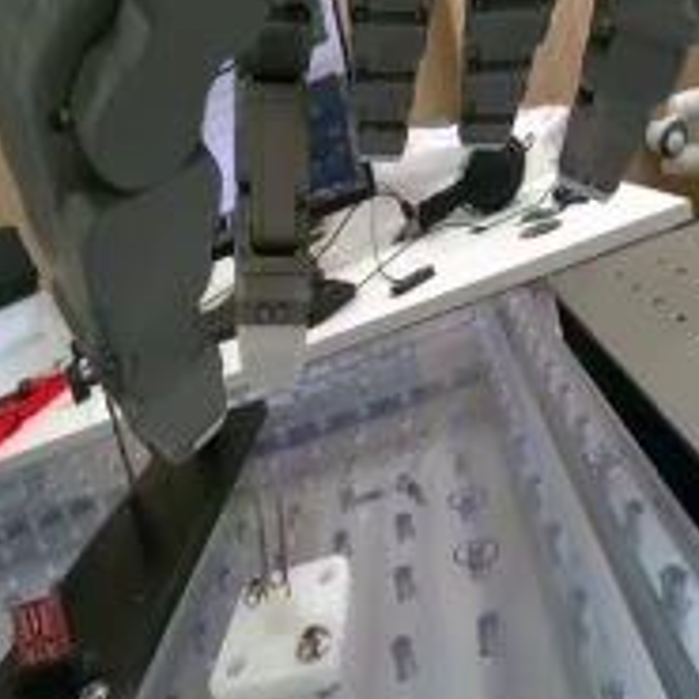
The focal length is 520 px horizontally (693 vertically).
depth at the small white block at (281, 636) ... 16cm
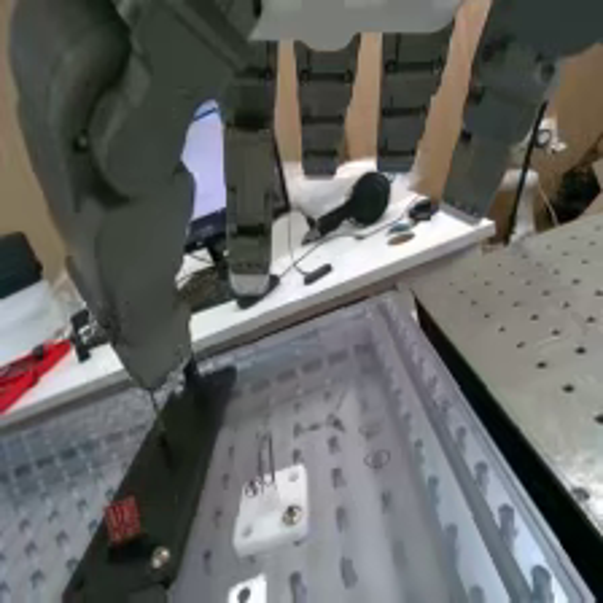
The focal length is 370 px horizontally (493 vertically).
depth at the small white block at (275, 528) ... 19cm
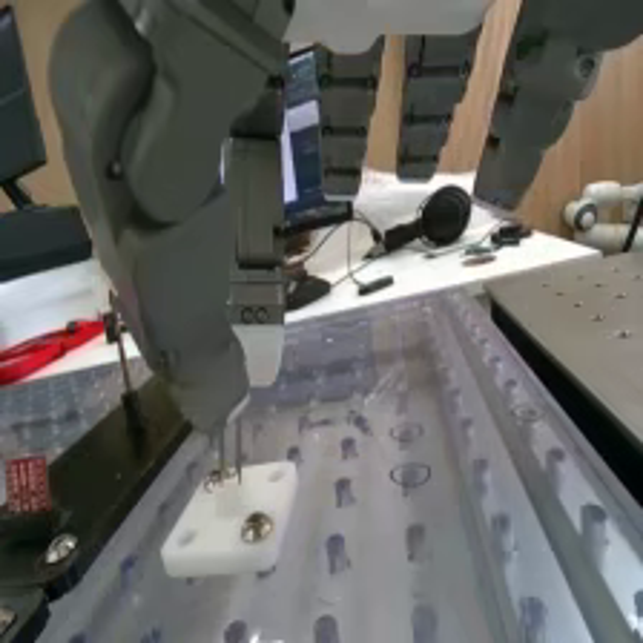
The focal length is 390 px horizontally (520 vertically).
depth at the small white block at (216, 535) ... 13cm
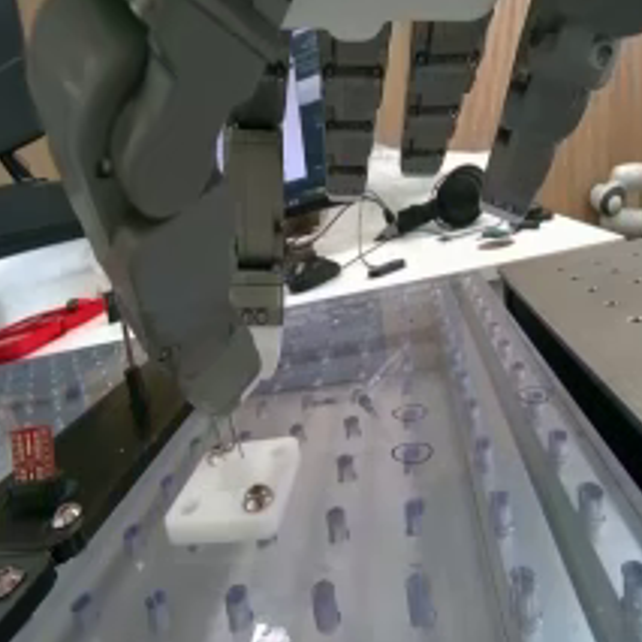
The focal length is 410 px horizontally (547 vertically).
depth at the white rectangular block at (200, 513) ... 14cm
